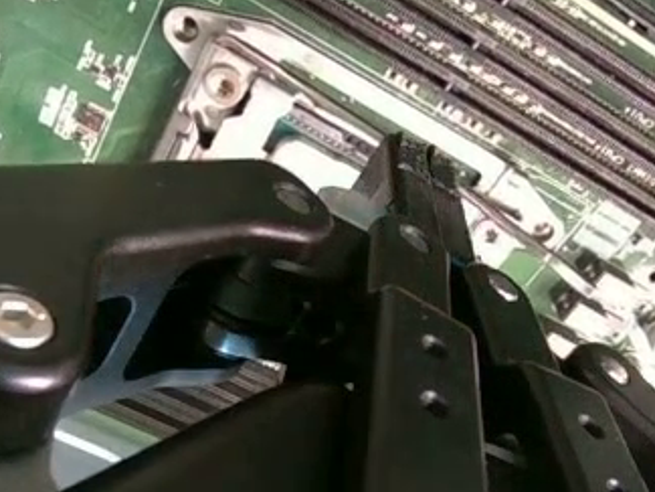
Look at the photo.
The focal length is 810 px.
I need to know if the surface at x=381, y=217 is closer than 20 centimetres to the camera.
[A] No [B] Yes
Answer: [B] Yes
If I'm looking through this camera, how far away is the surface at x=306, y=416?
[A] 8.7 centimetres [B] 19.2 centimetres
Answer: [A] 8.7 centimetres
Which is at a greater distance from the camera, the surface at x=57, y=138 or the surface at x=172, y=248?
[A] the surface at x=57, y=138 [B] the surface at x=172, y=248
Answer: [A] the surface at x=57, y=138
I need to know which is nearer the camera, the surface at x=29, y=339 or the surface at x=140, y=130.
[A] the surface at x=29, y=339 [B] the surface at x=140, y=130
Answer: [A] the surface at x=29, y=339
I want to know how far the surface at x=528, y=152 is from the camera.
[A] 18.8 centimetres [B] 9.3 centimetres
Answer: [A] 18.8 centimetres
